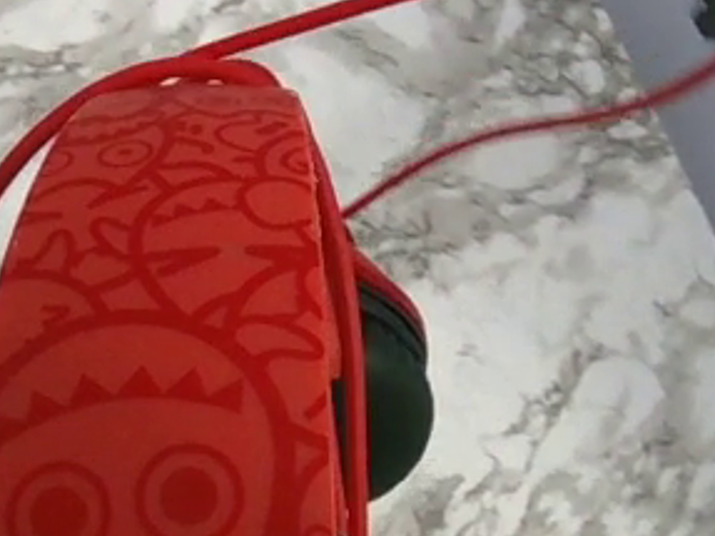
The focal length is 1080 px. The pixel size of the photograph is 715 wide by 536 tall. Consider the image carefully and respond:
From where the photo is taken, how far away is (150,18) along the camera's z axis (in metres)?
0.505

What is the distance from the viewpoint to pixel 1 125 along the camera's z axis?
0.442 m

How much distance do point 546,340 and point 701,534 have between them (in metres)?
0.166

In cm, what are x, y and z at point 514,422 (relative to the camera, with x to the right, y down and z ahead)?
(8.3, 8.4, 59.5)

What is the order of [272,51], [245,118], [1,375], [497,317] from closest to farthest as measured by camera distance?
[1,375] < [245,118] < [272,51] < [497,317]

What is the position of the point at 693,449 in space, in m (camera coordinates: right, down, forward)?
(0.204, 0.113, 0.688)

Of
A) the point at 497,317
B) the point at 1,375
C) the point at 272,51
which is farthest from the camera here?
the point at 497,317

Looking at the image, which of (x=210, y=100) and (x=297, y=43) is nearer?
(x=210, y=100)

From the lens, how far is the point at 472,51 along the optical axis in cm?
64.4

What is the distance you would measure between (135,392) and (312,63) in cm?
47.4

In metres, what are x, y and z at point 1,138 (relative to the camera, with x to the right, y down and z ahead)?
(-0.148, -0.054, 0.441)

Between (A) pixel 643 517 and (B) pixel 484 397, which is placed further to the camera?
(A) pixel 643 517

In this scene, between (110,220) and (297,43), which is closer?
(110,220)

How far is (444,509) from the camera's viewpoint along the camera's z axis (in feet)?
1.793

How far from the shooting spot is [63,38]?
47.3cm

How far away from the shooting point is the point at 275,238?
4.65 inches

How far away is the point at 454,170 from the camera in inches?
24.04

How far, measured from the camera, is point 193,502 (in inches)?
3.82

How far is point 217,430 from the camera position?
0.331 feet

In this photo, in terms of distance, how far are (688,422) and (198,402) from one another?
2.073 ft

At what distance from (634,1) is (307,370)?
68.4 centimetres

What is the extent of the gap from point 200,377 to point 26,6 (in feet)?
1.320

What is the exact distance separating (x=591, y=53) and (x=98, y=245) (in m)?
0.637
